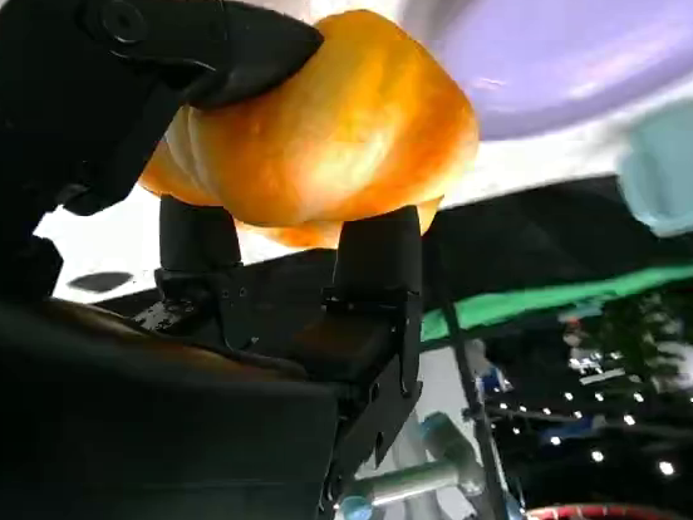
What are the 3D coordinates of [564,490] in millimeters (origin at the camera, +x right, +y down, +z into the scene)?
(2028, 2153, 4531)

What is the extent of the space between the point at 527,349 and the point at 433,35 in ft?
11.222

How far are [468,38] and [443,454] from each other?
4.173 ft

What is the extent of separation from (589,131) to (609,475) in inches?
199.70

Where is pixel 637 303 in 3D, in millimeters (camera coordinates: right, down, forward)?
(2267, 339, 3821)

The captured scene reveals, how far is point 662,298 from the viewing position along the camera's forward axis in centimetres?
373.9

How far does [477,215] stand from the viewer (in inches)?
34.11

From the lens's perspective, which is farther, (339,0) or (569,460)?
(569,460)

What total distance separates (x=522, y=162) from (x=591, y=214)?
539 mm

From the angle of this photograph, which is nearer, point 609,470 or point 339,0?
point 339,0

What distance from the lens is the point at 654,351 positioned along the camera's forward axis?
12.610 feet

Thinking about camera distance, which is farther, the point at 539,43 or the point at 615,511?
the point at 615,511

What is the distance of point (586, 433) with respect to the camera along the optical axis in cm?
461.7

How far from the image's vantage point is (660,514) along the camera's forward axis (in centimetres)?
425.3

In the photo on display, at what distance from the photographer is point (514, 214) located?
0.876 metres

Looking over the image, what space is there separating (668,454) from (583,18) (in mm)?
5284

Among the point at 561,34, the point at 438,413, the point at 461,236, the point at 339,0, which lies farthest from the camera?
the point at 438,413

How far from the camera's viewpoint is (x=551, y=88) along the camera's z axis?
0.294m

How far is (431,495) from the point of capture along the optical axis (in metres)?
1.225

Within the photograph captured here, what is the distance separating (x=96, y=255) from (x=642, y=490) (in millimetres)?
5293

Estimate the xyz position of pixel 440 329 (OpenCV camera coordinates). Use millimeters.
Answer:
(169, 127, 894)

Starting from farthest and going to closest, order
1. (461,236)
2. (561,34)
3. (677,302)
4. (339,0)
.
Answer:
(677,302), (461,236), (561,34), (339,0)

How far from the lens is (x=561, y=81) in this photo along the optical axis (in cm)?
29.0
